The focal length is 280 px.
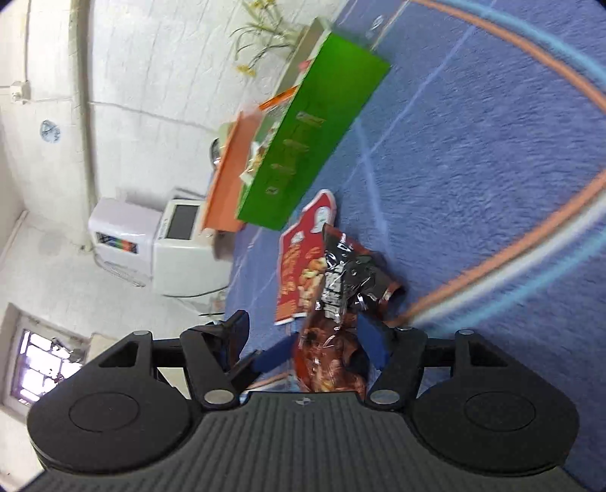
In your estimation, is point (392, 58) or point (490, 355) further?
point (392, 58)

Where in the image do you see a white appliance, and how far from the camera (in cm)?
(171,242), 88.2 cm

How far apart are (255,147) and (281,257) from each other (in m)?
0.168

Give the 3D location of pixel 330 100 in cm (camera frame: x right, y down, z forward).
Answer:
(2.5, -14.6, 25.5)

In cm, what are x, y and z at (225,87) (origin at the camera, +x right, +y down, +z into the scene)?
(-22.3, -44.8, 68.4)

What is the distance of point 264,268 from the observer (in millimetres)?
452

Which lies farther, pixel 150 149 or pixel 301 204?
pixel 150 149

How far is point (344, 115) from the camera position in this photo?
10.58 inches

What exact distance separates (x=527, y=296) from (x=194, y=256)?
96.0 cm

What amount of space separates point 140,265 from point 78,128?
607mm

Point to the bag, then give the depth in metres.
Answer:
(330,360), 0.162 metres

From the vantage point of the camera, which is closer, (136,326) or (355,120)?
(355,120)

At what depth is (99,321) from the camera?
1.013m

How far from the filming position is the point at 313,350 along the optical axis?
0.588ft

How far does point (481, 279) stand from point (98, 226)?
1100 millimetres

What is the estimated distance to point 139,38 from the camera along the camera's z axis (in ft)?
1.690

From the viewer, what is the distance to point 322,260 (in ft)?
0.783

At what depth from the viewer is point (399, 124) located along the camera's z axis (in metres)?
0.194

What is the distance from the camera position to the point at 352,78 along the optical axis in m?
0.234
